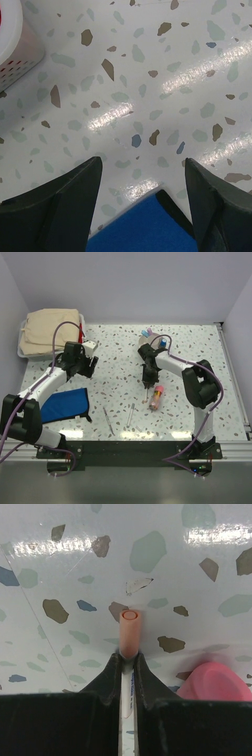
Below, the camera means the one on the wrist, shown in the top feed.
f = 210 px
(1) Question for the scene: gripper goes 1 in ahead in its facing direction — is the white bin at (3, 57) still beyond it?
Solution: yes
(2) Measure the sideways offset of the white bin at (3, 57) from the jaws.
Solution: left: 0.10 m
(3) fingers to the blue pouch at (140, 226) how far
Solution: 0.14 m
